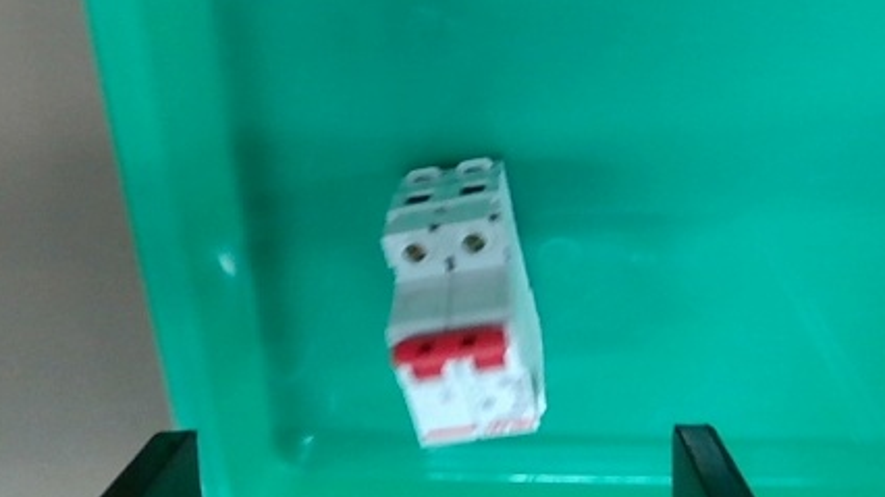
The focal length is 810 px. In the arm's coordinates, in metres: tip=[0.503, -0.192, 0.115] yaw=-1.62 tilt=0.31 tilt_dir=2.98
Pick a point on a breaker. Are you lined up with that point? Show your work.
Breaker: pixel (462, 306)
Where the gripper would land: (457, 247)
Error right in the picture ≈ 0.001 m
Error up in the picture ≈ -0.010 m
Picture right, in the arm's axes = (cos(yaw), sin(yaw)) = (cos(-1.62), sin(-1.62)) = (-0.049, -0.999)
Picture up, in the arm's axes = (-sin(yaw), cos(yaw)) = (0.999, -0.049)
Move = error right * picture right + error up * picture up = 0.001 * (-0.049, -0.999) + (-0.010) * (0.999, -0.049) = (-0.010, -0.001) m
Target = tip + move = (0.503, -0.192) + (-0.010, -0.001) = (0.493, -0.193) m
Distance to move = sqrt((-0.010)^2 + (-0.001)^2) = 0.010 m
Lined up (within 0.02 m)? 0.010 < 0.02, so yes
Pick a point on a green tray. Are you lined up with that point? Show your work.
Green tray: pixel (859, 167)
Where the gripper would land: (457, 247)
Error right in the picture ≈ 0.131 m
Error up in the picture ≈ 0.005 m
Picture right, in the arm's axes = (cos(yaw), sin(yaw)) = (cos(-1.62), sin(-1.62)) = (-0.049, -0.999)
Picture up, in the arm's axes = (-sin(yaw), cos(yaw)) = (0.999, -0.049)
Move = error right * picture right + error up * picture up = 0.131 * (-0.049, -0.999) + 0.005 * (0.999, -0.049) = (-0.001, -0.131) m
Target = tip + move = (0.503, -0.192) + (-0.001, -0.131) = (0.502, -0.323) m
Distance to move = sqrt((-0.001)^2 + (-0.131)^2) = 0.131 m
Lined up (within 0.02 m)? 0.131 >= 0.02, so no
